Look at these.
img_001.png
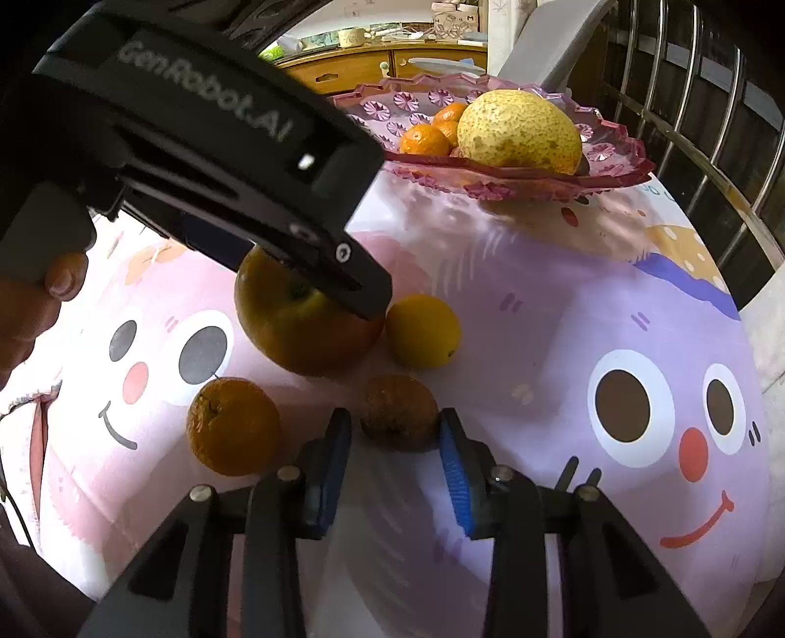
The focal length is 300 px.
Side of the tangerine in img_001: left.
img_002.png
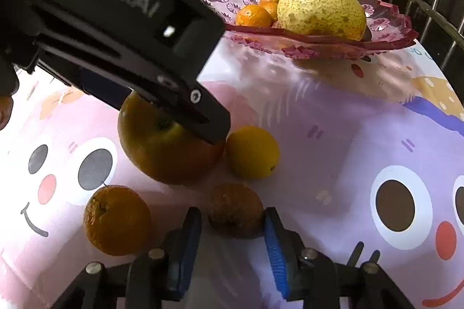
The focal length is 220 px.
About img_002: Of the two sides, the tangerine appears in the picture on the left.
